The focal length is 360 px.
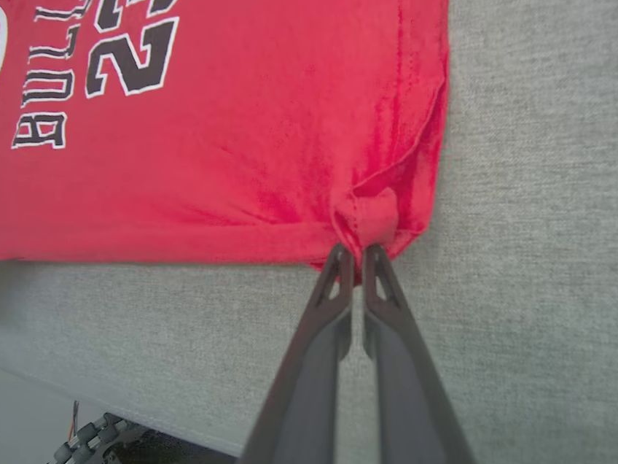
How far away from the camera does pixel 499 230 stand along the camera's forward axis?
117mm

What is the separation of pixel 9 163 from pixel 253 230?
0.715 feet

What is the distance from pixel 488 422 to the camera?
0.115 meters

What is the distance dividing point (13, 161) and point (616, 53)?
34.2 centimetres

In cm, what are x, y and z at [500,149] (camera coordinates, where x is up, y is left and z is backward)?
(2.9, -6.7, -11.8)

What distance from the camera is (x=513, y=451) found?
0.111 m

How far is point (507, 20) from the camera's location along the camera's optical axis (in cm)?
11.9

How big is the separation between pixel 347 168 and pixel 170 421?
0.163 metres

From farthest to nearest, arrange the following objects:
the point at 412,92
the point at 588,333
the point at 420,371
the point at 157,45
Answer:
the point at 157,45 → the point at 412,92 → the point at 588,333 → the point at 420,371

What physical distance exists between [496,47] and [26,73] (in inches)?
12.62

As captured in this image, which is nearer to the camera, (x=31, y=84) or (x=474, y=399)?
(x=474, y=399)

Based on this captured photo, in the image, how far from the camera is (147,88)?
0.659ft

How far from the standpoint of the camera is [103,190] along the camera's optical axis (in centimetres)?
20.4

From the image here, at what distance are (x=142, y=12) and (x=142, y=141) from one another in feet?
0.282

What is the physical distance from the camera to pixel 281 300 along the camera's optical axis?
157 mm

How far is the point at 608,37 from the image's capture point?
104 mm

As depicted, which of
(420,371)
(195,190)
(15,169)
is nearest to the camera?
(420,371)

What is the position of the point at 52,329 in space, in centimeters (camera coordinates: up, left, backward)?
(-6.4, 16.8, -24.9)

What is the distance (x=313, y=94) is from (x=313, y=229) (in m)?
0.058

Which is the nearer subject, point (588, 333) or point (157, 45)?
point (588, 333)

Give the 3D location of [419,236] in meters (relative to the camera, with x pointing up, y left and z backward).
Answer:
(-0.002, -0.041, -0.130)

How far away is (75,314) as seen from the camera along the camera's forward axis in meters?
0.234

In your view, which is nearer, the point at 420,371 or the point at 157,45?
the point at 420,371
